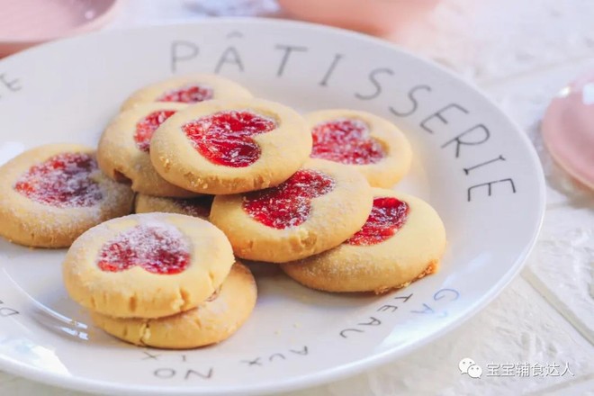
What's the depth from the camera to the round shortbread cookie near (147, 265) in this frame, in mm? 356 mm.
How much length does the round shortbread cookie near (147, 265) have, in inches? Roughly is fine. 2 in.
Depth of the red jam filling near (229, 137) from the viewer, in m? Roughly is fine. 0.40 m.
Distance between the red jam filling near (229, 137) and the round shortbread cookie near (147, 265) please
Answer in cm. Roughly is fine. 6 cm.
